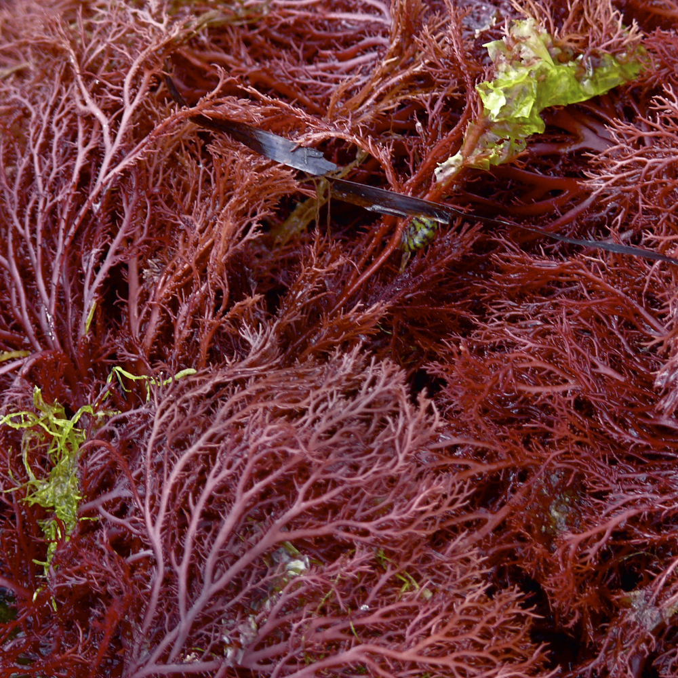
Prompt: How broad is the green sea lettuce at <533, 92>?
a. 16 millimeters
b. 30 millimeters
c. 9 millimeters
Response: b. 30 millimeters

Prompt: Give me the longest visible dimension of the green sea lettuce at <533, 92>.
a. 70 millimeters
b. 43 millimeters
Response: a. 70 millimeters

